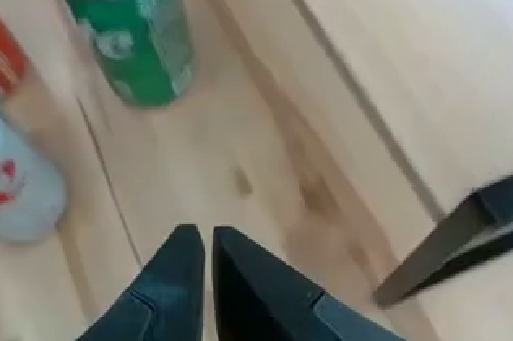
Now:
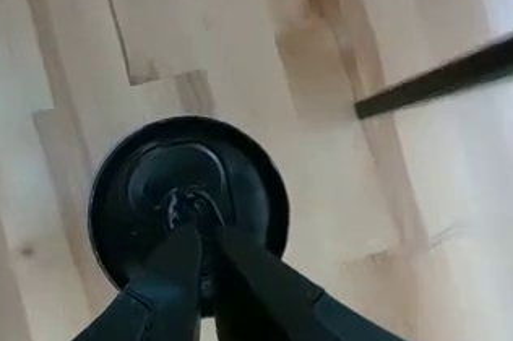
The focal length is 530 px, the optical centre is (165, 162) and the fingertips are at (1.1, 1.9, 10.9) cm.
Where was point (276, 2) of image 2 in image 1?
[275, 209]
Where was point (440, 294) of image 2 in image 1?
out of view
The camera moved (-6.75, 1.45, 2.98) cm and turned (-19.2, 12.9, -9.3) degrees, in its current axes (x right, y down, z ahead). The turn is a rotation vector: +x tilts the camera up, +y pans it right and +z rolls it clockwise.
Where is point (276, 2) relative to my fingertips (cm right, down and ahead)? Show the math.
In image 1: (275, 209)
Lens distortion: small
Corrected for the turn = (275, 209) rotated by (19.2, -12.9, 9.3) degrees = (160, 37)
Disparity in x = 160 - 276 = -116 px
Pixels from centre = 160 - 165 = -5 px
Depth = (focal length * move right - pixels from centre * move ahead) / disparity = (530 * (-6.75) - (-5) * 2.98) / (-116) = (-3577.5 - (-14.9)) / (-116) = -3562.6 / (-116) = 30.7 cm
Right of the camera = (x - centre x) * depth / focal length = (276 - 165) * 30.7 / 530 = 6.4 cm
Down from the camera = (y - centre y) * depth / focal length = (2 - 162) * 30.7 / 530 = -9.3 cm
Offset = (right, down, depth) - fingertips = (6.4, -9.3, 30.7) - (1.1, 1.9, 10.9) = (5.3, -11.2, 19.8) cm
Between the fingers? no
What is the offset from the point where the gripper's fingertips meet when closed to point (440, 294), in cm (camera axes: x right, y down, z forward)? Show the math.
In image 1: out of view, so can't triangulate
Estimated depth ≈ 30.6 cm
Right of the camera ≈ 16.1 cm
Down from the camera ≈ 7.7 cm
Offset = (right, down, depth) - fingertips = (16.1, 7.7, 30.6) - (1.1, 1.9, 10.9) = (15.0, 5.8, 19.7) cm
Between the fingers? no
